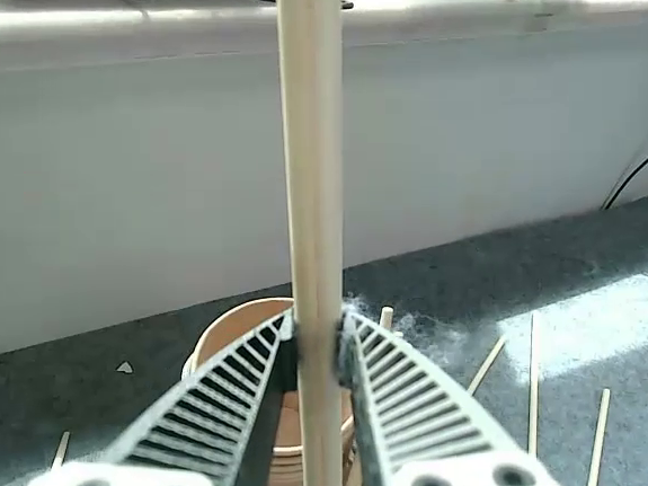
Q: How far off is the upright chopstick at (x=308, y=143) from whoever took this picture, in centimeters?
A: Approximately 10.6 centimeters.
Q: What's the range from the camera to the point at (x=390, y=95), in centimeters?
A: Close to 39.1 centimeters.
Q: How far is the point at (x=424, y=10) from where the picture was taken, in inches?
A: The depth is 12.8 inches.
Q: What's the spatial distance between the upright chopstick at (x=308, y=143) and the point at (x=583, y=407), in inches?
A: I'd say 16.4 inches.
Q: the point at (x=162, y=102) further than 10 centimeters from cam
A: yes
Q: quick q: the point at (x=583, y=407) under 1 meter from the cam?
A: yes
